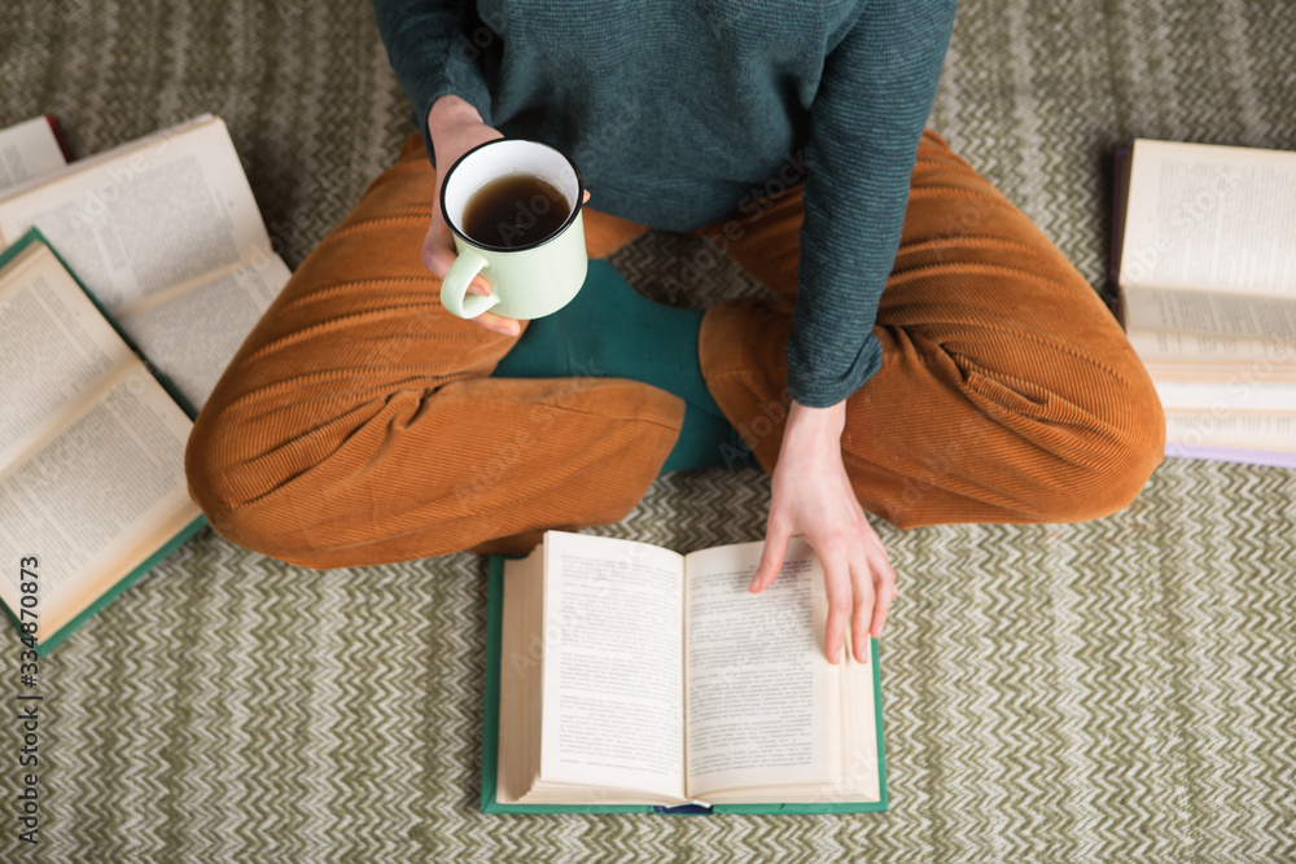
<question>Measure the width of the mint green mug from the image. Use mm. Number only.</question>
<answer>89</answer>
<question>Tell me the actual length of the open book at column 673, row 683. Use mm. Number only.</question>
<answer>269</answer>
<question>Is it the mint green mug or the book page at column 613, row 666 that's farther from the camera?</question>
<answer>book page</answer>
